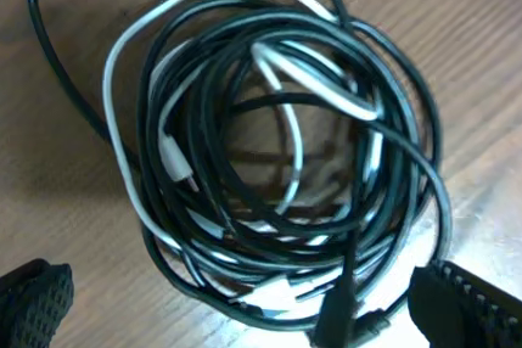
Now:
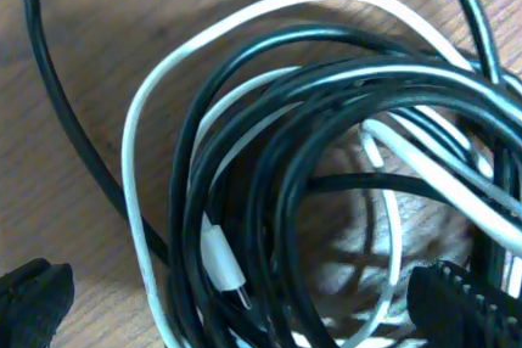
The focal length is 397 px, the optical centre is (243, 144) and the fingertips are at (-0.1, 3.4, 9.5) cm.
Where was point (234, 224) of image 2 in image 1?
[184, 135]
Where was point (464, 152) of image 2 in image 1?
[337, 78]
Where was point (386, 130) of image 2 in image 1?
[273, 55]
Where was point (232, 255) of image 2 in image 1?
[182, 154]
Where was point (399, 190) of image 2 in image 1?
[294, 102]
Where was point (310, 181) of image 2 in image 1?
[235, 106]
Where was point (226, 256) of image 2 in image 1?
[178, 155]
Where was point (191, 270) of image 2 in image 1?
[155, 167]
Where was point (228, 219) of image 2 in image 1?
[180, 134]
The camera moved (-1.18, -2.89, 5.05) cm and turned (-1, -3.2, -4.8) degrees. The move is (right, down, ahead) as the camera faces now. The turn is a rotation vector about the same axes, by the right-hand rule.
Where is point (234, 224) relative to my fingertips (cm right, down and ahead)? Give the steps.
Same point in image 1: (184, 135)
Lens distortion: small
Corrected for the turn = (184, 135) rotated by (1, 3.2, 4.8) degrees = (208, 124)
Parallax in y = 124 - 224 = -100 px
Pixels from centre = 124 - 144 = -20 px
Depth = (focal length × move down - pixels from centre × move ahead) / parallax = (397 × (-2.89) - (-20) × 5.05) / (-100) = (-1147.33 - (-101)) / (-100) = -1046.33 / (-100) = 10.5 cm
Right of the camera = (x - centre x) × depth / focal length = (234 - 243) × 10.5 / 397 = -0.2 cm
Down from the camera = (y - centre y) × depth / focal length = (224 - 144) × 10.5 / 397 = 2.1 cm
From the fingertips = (right, down, depth) - fingertips = (-0.2, 2.1, 10.5) - (-0.1, 3.4, 9.5) = (-0.1, -1.3, 1.0) cm
If I closed now, would that point be between the fingertips? maybe
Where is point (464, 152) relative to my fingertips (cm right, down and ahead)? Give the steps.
Same point in image 1: (337, 78)
Lens distortion: small
Corrected for the turn = (337, 78) rotated by (1, 3.2, 4.8) degrees = (367, 79)
Parallax in x = 367 - 464 = -97 px
Pixels from centre = 367 - 243 = 124 px
Depth = (focal length × move right - pixels from centre × move ahead) / parallax = (397 × (-1.18) - 124 × 5.05) / (-97) = (-468.46 - 626.2) / (-97) = -1094.66 / (-97) = 11.3 cm
Right of the camera = (x - centre x) × depth / focal length = (464 - 243) × 11.3 / 397 = 6.3 cm
Down from the camera = (y - centre y) × depth / focal length = (152 - 144) × 11.3 / 397 = 0.2 cm
From the fingertips = (right, down, depth) - fingertips = (6.3, 0.2, 11.3) - (-0.1, 3.4, 9.5) = (6.4, -3.2, 1.8) cm
If I closed now, would that point be between the fingertips? no
